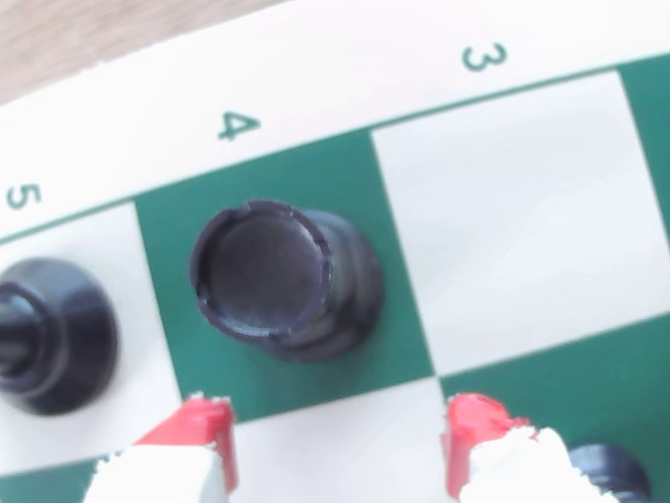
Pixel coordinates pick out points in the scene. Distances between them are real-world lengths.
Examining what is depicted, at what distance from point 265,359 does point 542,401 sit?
40mm

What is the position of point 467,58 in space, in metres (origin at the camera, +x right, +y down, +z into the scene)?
(0.019, -0.028, 0.121)

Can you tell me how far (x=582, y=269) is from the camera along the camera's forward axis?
11.7 cm

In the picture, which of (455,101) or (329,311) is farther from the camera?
(455,101)

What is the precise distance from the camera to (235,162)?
12.5 centimetres

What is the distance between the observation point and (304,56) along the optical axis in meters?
0.125

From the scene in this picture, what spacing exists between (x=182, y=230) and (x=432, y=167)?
1.48 inches

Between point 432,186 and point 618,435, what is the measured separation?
0.045 meters

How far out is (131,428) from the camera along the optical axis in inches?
4.88

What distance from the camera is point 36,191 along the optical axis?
129mm

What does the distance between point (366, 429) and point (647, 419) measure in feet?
0.134

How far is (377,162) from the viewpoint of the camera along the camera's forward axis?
12.2 cm

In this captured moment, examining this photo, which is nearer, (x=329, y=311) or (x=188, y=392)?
(x=329, y=311)

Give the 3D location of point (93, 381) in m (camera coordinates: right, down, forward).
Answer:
(-0.036, 0.019, 0.122)

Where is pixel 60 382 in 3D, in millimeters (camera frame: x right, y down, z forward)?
(-41, 19, 119)

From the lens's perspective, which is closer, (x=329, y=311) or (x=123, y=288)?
(x=329, y=311)

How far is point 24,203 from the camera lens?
0.423ft

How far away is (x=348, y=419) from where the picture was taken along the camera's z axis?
4.72 inches

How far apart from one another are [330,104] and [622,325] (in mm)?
53

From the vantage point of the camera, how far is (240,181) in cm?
12.4
